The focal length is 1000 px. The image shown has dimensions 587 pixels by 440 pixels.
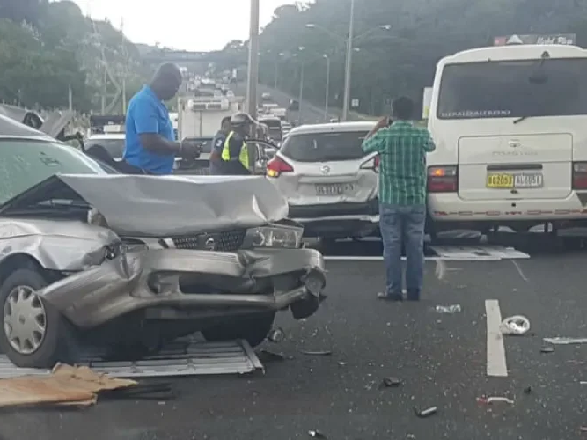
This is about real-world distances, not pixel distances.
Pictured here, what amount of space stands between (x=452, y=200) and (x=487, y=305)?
2436mm

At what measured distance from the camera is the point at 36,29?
6.78 meters

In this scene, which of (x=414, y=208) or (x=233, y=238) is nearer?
(x=233, y=238)

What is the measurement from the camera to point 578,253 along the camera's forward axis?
9.85m

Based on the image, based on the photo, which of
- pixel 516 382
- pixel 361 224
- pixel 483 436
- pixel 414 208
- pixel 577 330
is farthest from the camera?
pixel 361 224

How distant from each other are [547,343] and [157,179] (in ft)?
7.80

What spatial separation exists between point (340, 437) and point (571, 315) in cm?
304

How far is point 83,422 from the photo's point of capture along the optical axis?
4.02m

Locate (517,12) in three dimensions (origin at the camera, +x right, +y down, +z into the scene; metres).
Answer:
(1.91, -1.77, 8.50)

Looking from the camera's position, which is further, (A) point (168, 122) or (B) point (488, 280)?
(B) point (488, 280)

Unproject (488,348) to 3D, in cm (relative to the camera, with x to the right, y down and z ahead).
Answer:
(108, 71, 549)

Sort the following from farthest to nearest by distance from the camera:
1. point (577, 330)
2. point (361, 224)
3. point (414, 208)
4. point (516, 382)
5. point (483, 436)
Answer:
point (361, 224), point (414, 208), point (577, 330), point (516, 382), point (483, 436)

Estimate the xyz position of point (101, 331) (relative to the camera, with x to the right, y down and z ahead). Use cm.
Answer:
(-88, 51, 458)

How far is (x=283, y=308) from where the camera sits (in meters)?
4.88

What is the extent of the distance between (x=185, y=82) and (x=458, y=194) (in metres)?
3.26

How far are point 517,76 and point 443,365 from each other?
455 cm

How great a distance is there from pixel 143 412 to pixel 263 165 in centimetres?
718

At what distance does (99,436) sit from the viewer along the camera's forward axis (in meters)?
3.86

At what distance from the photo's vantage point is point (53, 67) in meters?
7.70

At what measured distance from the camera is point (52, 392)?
4.26 m

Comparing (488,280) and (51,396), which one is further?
(488,280)

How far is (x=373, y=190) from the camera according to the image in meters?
9.05

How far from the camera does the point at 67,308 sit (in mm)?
4439
